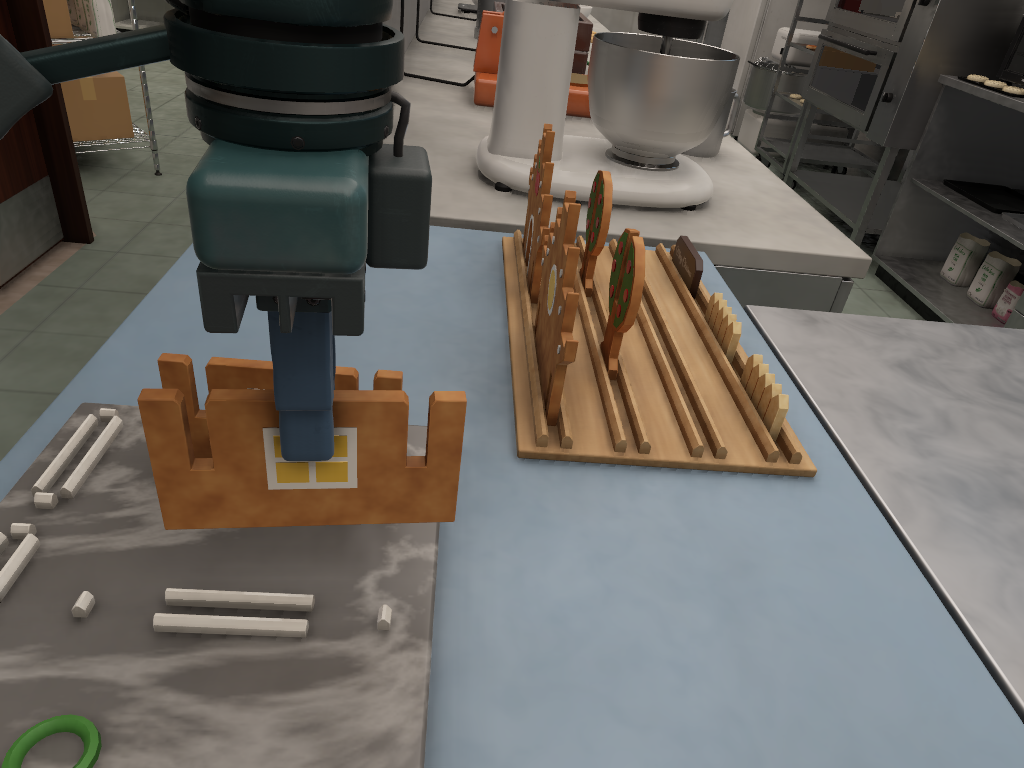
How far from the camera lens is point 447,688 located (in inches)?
13.28

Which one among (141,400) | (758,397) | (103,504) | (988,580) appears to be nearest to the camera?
(141,400)

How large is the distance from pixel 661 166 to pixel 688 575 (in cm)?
74.3

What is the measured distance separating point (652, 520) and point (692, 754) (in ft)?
0.499

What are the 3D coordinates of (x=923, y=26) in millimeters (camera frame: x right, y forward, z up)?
(1632, 2819, 1418)

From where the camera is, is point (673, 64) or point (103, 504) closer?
point (103, 504)

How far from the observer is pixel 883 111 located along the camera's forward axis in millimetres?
3045

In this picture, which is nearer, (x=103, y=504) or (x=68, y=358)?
(x=103, y=504)

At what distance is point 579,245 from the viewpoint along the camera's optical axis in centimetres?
78.9

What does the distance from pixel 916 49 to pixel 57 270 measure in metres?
3.340

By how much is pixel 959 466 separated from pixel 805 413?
0.115 metres

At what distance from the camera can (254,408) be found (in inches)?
11.34

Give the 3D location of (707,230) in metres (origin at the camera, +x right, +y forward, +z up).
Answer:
(0.256, 0.930, 0.201)

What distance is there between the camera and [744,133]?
16.187 feet

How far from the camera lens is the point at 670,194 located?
96.1 centimetres

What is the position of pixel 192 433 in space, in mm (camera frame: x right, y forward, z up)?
(-183, 407, -28)

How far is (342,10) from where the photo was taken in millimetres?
193

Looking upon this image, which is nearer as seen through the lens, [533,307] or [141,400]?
[141,400]

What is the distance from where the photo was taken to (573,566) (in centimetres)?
41.1

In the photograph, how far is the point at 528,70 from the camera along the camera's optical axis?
3.044 feet

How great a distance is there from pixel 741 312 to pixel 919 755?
467 mm

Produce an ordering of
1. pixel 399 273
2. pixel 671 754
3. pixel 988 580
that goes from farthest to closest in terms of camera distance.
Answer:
1. pixel 399 273
2. pixel 988 580
3. pixel 671 754

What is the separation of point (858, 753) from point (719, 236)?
69.4 cm
